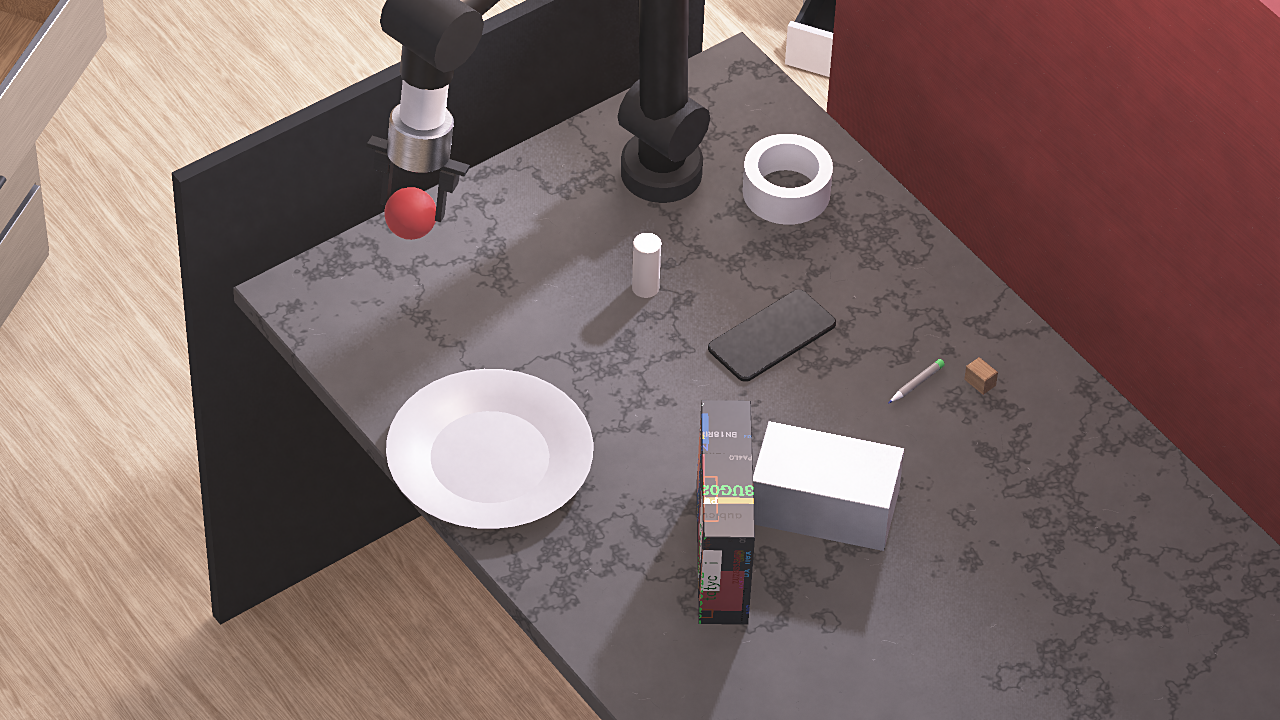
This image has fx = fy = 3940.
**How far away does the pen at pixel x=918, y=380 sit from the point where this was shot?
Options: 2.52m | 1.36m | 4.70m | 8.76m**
4.70m

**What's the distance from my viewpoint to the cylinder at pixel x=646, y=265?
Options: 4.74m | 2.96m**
4.74m

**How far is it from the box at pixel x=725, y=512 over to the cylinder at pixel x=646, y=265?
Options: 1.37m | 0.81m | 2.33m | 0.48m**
0.48m

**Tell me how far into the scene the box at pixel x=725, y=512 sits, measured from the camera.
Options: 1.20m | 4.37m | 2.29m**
4.37m

